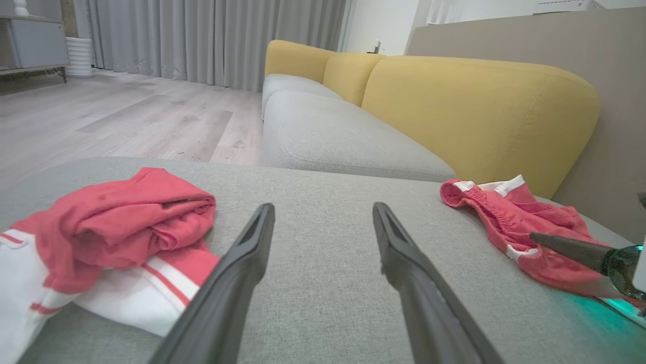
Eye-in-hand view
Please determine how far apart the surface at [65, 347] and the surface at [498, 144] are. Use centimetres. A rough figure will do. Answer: It comes to 89 centimetres.
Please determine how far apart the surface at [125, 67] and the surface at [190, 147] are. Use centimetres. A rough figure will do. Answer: It comes to 263 centimetres.
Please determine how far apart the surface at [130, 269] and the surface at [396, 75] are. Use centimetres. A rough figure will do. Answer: It comes to 136 centimetres.
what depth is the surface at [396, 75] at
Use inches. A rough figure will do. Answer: Its depth is about 49 inches.
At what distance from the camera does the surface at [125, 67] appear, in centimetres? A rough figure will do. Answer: The camera is 290 centimetres from the surface at [125, 67].
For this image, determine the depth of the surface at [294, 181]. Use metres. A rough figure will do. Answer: About 0.38 metres from the camera.
